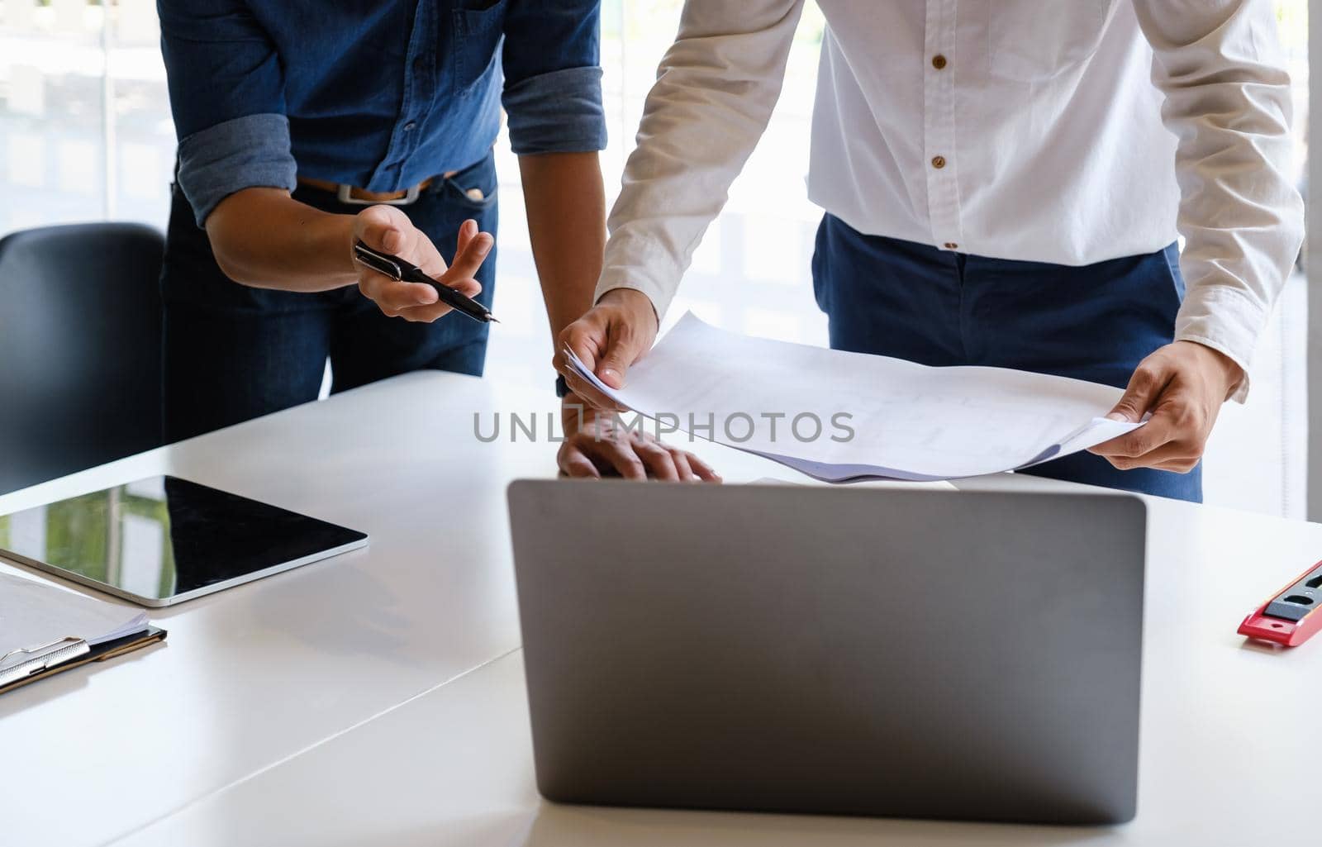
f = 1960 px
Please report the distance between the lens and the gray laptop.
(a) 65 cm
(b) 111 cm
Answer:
(b) 111 cm
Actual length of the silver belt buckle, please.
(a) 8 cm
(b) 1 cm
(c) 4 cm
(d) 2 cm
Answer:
(a) 8 cm
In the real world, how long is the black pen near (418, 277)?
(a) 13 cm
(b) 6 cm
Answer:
(a) 13 cm
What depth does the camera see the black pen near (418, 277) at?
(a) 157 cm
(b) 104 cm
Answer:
(a) 157 cm
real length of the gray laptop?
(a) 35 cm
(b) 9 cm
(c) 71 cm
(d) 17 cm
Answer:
(a) 35 cm
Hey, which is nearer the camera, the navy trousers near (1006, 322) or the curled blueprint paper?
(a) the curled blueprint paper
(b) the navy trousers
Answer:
(a) the curled blueprint paper
